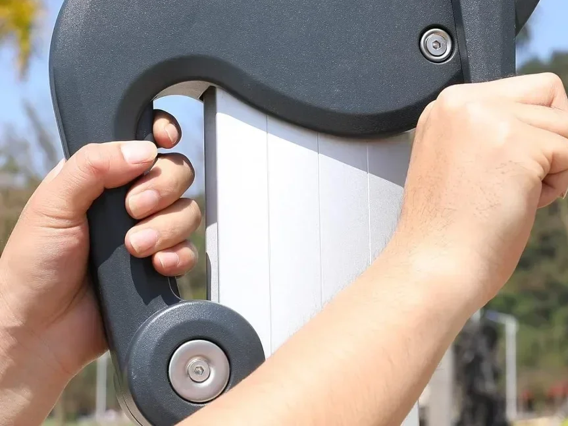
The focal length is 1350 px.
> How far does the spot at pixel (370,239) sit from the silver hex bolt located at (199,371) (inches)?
3.9
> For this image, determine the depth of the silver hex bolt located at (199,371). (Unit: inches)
22.6
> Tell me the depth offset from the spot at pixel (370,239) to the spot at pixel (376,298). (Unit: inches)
-3.5
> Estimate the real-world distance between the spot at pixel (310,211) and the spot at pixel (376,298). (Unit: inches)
3.5
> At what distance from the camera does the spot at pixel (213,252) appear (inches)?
24.0
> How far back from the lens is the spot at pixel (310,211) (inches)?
23.8
